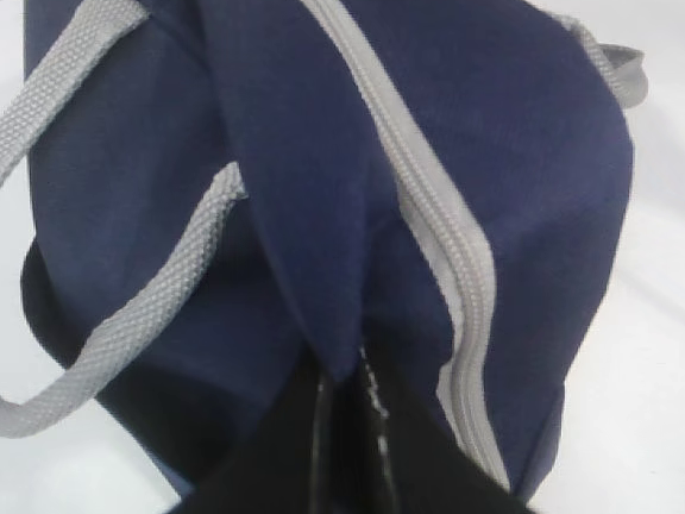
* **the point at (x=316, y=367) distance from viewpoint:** 103 mm
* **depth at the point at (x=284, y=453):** 78 mm
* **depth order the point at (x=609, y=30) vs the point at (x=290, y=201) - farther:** the point at (x=609, y=30)
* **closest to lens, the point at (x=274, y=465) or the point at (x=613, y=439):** the point at (x=274, y=465)
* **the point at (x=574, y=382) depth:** 323 mm
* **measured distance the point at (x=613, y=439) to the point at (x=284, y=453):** 282 mm
